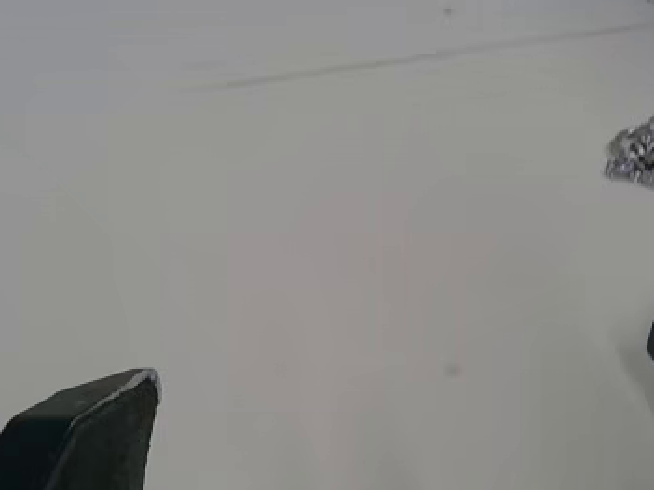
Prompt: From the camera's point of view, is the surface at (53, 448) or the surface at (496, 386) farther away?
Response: It's the surface at (496, 386).

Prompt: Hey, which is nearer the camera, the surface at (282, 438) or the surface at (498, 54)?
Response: It's the surface at (282, 438).

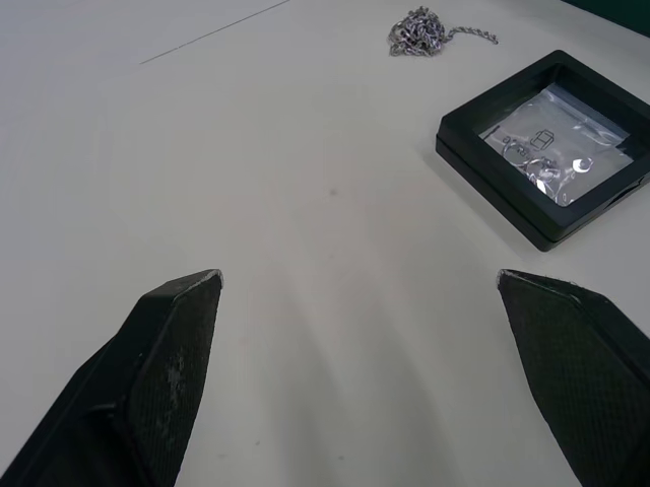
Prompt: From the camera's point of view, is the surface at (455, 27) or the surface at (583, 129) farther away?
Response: It's the surface at (455, 27).

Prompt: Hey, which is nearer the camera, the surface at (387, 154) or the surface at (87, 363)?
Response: It's the surface at (87, 363).

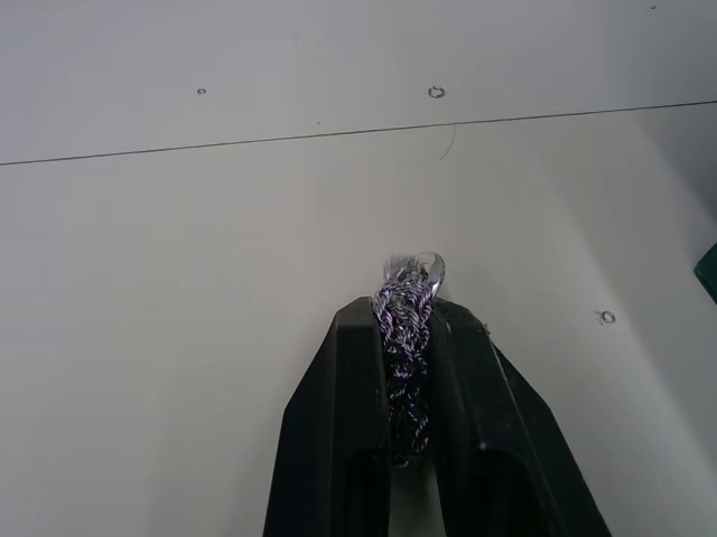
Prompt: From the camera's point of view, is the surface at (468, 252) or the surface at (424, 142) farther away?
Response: It's the surface at (424, 142).

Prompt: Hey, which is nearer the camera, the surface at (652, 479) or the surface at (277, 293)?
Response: It's the surface at (652, 479).

